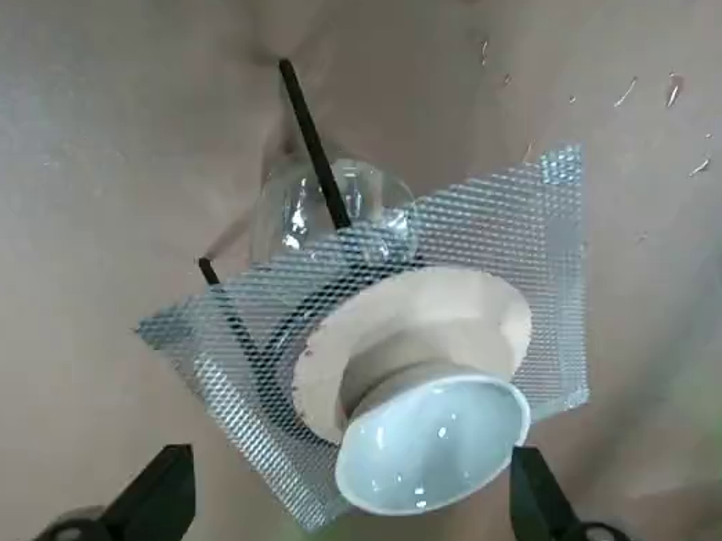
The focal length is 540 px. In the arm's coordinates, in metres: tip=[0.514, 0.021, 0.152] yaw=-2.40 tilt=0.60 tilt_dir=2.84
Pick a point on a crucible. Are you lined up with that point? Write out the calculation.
Crucible: pixel (423, 446)
Going straight down, the gripper lands at: (352, 444)
Offset right in the image ~ 0.023 m
Offset up in the image ~ -0.012 m
Image right, in the arm's axes = (cos(yaw), sin(yaw)) = (cos(-2.40), sin(-2.40)) = (-0.737, -0.675)
Image up, in the arm's axes = (-sin(yaw), cos(yaw)) = (0.675, -0.737)
Move = offset right * image right + offset up * image up = 0.023 * (-0.737, -0.675) + (-0.012) * (0.675, -0.737) = (-0.025, -0.007) m
Goal = tip + move = (0.514, 0.021) + (-0.025, -0.007) = (0.489, 0.014) m
Length of the move = sqrt((-0.025)**2 + (-0.007)**2) = 0.026 m
Lined up (within 0.02 m)? 0.026 >= 0.02, so no
